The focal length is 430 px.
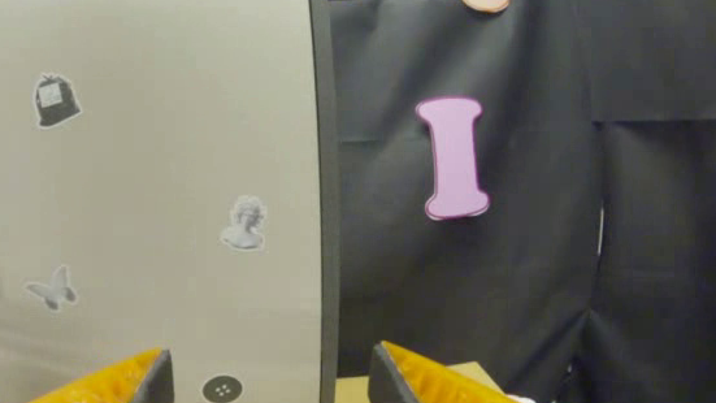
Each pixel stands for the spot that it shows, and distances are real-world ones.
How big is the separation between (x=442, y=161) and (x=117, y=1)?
84.6cm

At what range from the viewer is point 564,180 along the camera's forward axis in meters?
1.01

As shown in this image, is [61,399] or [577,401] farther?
[577,401]

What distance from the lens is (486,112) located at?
3.248ft

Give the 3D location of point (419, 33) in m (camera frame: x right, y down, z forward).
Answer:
(0.173, -0.470, 0.970)

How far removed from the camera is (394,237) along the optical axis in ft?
3.23

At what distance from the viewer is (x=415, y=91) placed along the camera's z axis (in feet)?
3.22

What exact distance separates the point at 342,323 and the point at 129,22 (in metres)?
0.90

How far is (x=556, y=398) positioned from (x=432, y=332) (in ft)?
1.86

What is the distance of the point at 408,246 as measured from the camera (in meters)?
0.99

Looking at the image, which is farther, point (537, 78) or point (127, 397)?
point (537, 78)

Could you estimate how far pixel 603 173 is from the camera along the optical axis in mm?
1000

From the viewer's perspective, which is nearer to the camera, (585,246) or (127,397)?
(127,397)

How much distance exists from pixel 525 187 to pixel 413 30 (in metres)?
0.52

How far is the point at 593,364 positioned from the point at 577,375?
0.09m

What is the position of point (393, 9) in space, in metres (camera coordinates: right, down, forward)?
(0.114, -0.548, 0.969)

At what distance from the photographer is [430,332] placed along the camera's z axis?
1.01 metres

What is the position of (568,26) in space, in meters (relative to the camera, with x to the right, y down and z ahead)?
(0.638, -0.543, 1.000)

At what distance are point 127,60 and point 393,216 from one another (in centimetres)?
80.3

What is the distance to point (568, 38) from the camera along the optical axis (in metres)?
1.00

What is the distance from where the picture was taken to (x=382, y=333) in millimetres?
998
